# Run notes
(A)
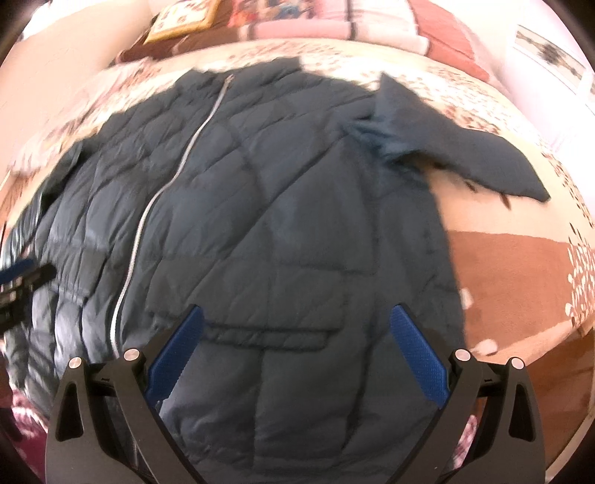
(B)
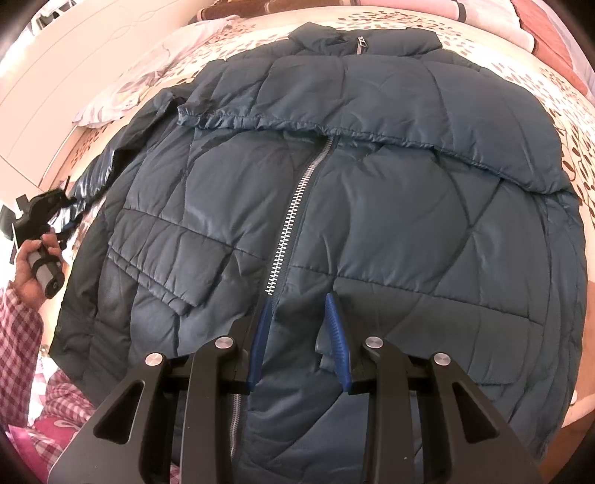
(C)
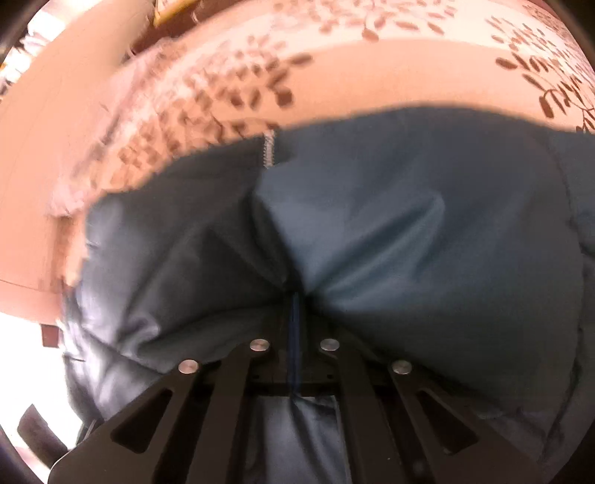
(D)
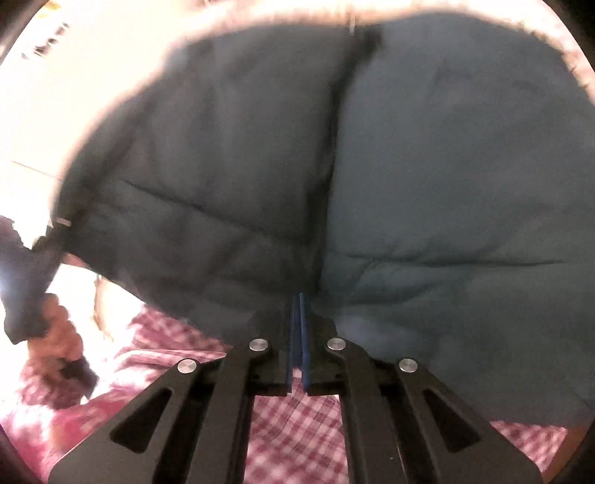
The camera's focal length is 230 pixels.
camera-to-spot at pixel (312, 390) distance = 68 mm
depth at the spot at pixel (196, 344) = 249 mm
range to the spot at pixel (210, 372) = 68 mm
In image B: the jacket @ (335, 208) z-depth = 133 mm
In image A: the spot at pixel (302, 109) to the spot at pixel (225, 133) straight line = 110 mm
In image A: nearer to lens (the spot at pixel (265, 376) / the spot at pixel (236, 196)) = the spot at pixel (265, 376)
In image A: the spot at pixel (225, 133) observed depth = 265 mm
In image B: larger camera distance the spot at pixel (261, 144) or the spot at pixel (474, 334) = the spot at pixel (261, 144)
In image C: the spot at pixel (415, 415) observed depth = 47 mm
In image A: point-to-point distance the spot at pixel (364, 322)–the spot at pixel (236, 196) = 147 mm
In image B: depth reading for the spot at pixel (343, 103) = 161 mm
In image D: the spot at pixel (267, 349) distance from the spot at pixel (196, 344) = 223 mm
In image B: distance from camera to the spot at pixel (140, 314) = 145 mm
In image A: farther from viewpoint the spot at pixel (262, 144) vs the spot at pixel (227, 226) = the spot at pixel (262, 144)
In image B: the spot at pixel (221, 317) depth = 128 mm
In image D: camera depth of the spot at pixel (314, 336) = 85 mm
